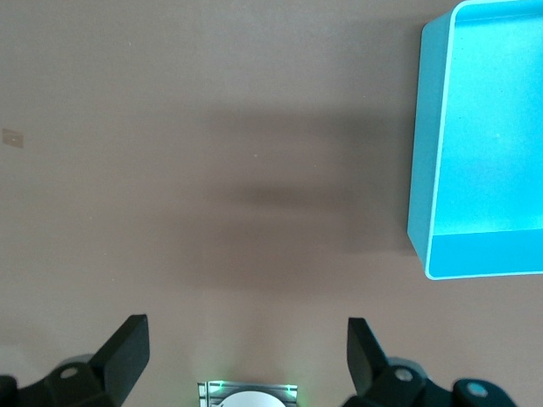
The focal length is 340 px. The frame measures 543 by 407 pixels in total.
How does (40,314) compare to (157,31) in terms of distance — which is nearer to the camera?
(157,31)

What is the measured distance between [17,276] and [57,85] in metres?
0.347

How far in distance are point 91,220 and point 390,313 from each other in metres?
0.525

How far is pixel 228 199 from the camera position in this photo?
0.519m

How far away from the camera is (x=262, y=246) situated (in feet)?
1.798

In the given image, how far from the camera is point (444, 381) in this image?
0.648 meters

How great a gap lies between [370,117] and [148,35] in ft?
1.032

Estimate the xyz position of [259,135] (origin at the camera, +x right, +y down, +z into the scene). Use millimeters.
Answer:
(-17, -97, 481)

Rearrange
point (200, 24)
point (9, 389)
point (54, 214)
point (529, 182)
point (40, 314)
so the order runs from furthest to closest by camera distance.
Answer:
point (40, 314) > point (54, 214) > point (529, 182) > point (200, 24) > point (9, 389)

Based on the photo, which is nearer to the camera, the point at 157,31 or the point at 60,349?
the point at 157,31

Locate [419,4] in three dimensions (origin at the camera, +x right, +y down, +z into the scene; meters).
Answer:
(0.183, -0.246, 0.413)

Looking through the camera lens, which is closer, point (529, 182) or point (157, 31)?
point (157, 31)

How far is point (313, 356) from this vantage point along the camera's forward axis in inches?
24.98

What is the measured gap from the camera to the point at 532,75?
438 millimetres

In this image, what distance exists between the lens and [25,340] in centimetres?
64.3

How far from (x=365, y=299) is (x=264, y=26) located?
0.453m

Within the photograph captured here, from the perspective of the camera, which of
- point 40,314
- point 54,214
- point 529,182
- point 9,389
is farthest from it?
point 40,314

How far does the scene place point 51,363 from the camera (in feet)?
2.176

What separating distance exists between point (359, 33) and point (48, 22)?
1.312 ft

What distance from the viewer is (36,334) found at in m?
0.637

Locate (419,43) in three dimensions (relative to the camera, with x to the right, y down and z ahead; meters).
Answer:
(0.190, -0.206, 0.429)

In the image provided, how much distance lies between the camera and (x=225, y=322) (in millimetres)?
610

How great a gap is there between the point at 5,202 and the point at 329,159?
0.511 metres
